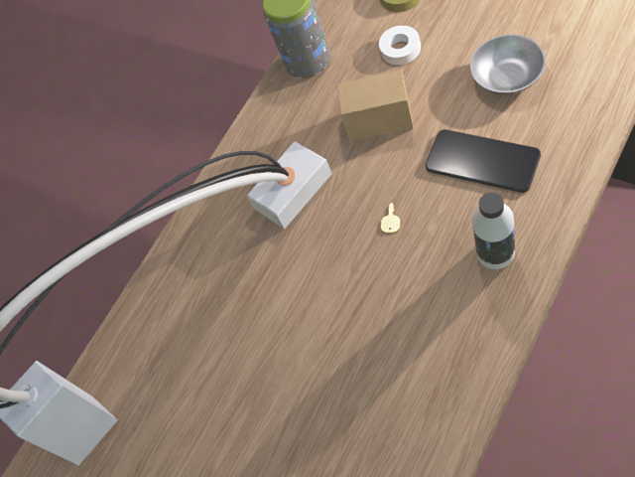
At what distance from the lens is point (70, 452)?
1076 millimetres

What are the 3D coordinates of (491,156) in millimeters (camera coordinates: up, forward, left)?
(118, 1175, -251)

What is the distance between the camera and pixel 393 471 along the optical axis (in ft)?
3.304

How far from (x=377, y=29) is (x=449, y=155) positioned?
0.289 m

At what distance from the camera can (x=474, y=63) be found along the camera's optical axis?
123.7cm

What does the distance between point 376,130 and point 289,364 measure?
0.379 meters

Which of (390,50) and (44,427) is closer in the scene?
(44,427)

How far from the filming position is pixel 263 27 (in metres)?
2.696

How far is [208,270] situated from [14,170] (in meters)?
1.690

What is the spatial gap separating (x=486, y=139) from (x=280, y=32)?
0.350 metres

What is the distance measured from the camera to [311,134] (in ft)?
4.194

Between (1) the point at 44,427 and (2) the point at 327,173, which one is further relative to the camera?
(2) the point at 327,173

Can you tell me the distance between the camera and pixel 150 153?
2.555 meters

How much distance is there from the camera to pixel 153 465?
1.083 metres

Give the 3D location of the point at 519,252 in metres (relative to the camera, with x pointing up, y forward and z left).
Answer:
(-0.019, 1.104, -0.273)

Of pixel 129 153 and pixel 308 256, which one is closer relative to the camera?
pixel 308 256

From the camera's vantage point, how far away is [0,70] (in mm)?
2894

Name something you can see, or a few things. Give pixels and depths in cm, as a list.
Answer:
- bottle (493, 232): 101.6 cm
- bowl (508, 64): 124.9 cm
